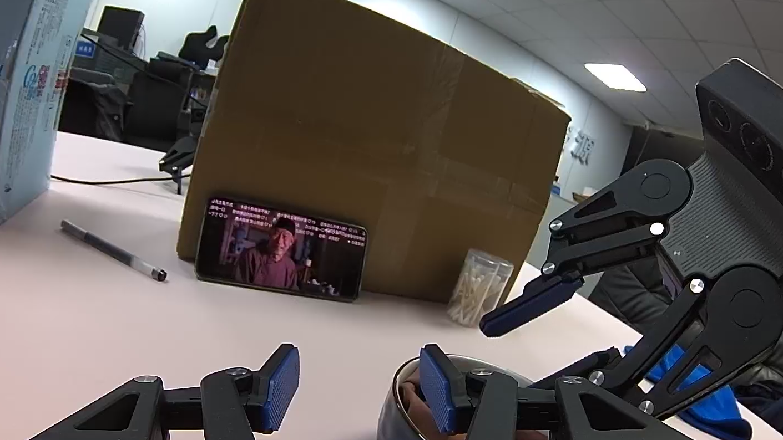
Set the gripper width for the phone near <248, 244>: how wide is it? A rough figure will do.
Approx. 0.08 m
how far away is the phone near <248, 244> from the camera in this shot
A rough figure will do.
Approx. 0.37 m
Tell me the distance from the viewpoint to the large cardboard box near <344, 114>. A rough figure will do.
Approx. 0.38 m
